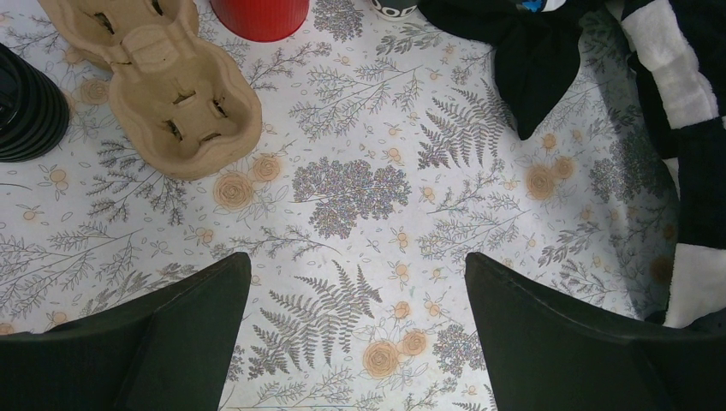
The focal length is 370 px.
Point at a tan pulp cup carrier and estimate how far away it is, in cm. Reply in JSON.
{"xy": [182, 98], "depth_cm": 34.3}
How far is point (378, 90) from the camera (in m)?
0.423
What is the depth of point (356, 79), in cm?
41.8
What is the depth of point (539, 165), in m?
0.465
